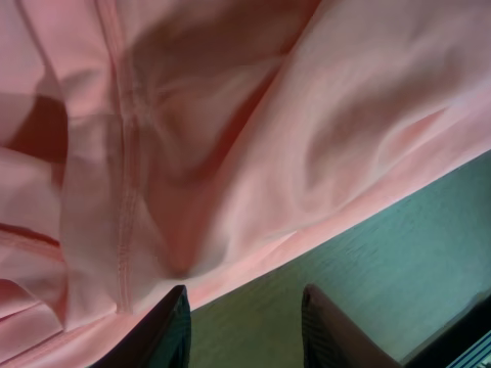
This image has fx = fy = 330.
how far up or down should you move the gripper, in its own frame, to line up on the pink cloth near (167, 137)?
3.6 centimeters up
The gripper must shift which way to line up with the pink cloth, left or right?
Left
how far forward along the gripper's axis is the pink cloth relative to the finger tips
4.1 centimeters
